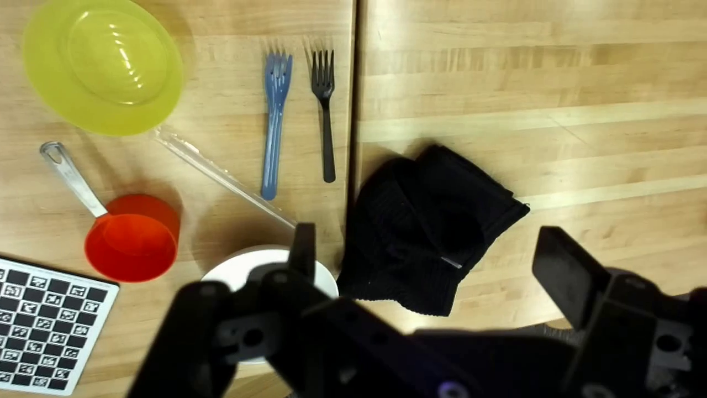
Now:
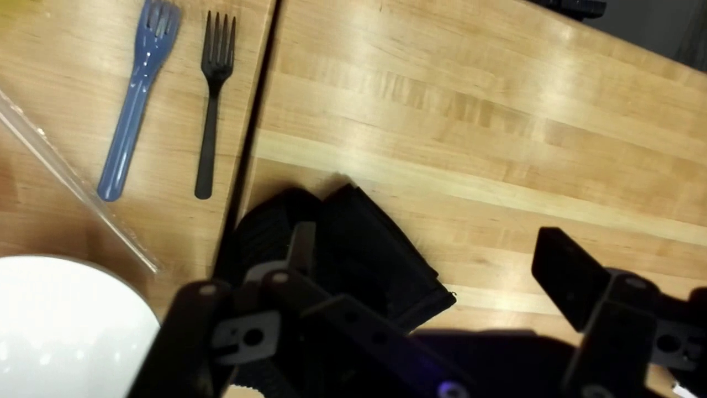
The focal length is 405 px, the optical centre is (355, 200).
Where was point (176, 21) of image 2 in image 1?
[289, 63]
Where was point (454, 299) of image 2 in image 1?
[528, 209]
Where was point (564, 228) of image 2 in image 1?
[616, 129]
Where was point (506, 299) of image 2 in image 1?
[571, 197]
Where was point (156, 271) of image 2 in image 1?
hidden
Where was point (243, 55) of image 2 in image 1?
[339, 71]
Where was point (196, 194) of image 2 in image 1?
[325, 180]
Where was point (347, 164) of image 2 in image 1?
[429, 129]
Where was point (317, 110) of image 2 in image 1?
[400, 95]
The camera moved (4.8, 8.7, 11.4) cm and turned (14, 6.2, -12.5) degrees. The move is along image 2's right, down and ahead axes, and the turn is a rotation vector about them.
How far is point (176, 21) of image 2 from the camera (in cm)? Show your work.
Match in image 1: (289, 63)
Lens distortion: small
Without the rotation = (289, 63) rotated by (-14, -6.2, 12.5) degrees = (268, 149)
Disparity in y = 149 - 21 = 128 px
Pixels from centre = 149 - 200 = -51 px
Depth = (focal length × move down - pixels from centre × move ahead) / disparity = (405 × 8.7 - (-51) × 11.4) / 128 = (3523.5 - (-581.4)) / 128 = 4104.9 / 128 = 32.1 cm
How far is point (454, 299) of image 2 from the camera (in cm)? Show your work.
Match in image 1: (528, 209)
Lens distortion: small
Without the rotation = (528, 209) rotated by (-14, -6.2, 12.5) degrees = (468, 341)
Disparity in y = 341 - 299 = 42 px
Pixels from centre = 341 - 200 = 141 px
Depth = (focal length × move down - pixels from centre × move ahead) / disparity = (405 × 8.7 - 141 × 11.4) / 42 = (3523.5 - 1607.4) / 42 = 1916.1 / 42 = 45.6 cm
